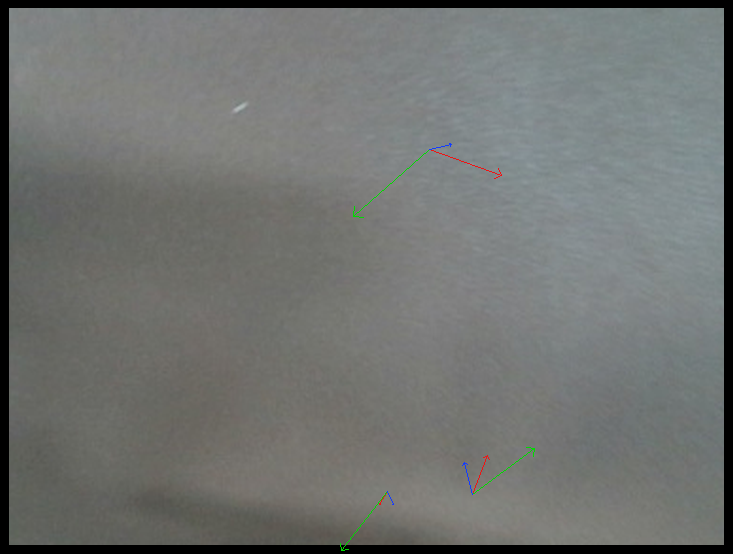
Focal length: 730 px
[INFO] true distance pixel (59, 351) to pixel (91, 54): 6.2 centimeters.
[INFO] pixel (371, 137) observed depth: 15.1 centimeters.
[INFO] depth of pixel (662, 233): 15.7 centimeters.
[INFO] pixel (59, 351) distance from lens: 15.1 centimeters.
